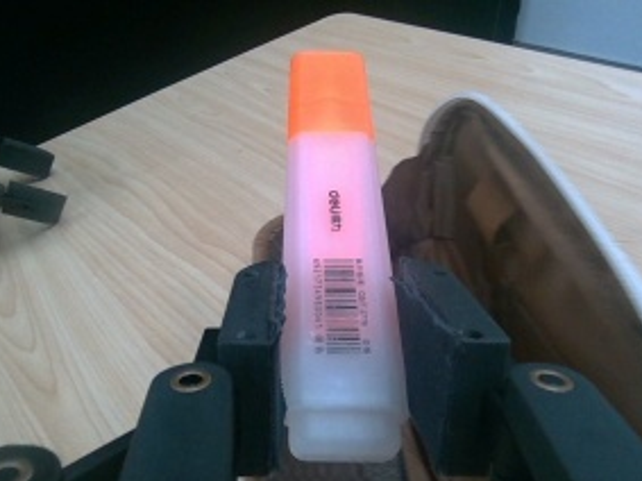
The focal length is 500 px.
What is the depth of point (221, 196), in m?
0.369
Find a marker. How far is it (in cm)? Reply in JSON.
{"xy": [341, 350], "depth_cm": 8.7}
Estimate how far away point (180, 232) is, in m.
0.344
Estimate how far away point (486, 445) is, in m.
0.075
